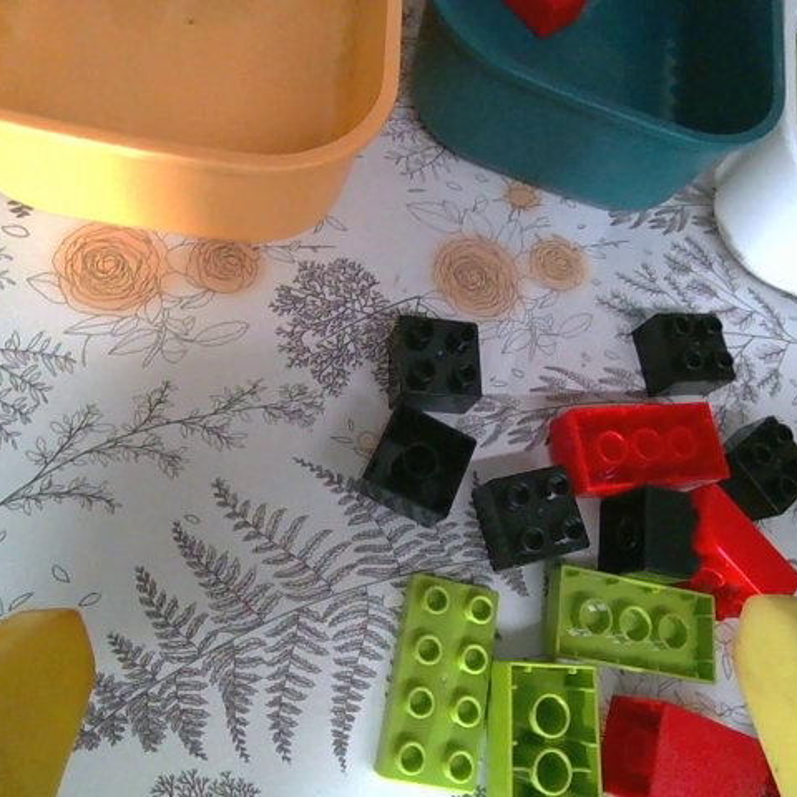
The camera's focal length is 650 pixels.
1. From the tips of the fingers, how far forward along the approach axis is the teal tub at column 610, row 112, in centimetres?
Approximately 19.7 centimetres.
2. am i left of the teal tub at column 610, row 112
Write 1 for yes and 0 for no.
1
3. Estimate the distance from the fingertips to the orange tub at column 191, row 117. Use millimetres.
Approximately 249 millimetres.
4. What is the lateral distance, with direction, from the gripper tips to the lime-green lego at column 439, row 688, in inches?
Right: 0.4 inches.
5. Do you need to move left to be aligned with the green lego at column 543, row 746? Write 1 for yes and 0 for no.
0
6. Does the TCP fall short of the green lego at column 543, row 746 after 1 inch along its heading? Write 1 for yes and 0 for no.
1
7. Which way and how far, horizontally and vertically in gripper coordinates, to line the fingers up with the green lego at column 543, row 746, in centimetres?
Right: 4.4 centimetres, down: 11.6 centimetres.
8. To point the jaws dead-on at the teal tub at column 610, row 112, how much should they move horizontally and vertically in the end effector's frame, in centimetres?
Right: 7.7 centimetres, up: 6.4 centimetres.
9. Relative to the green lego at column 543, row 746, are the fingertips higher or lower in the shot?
Higher.
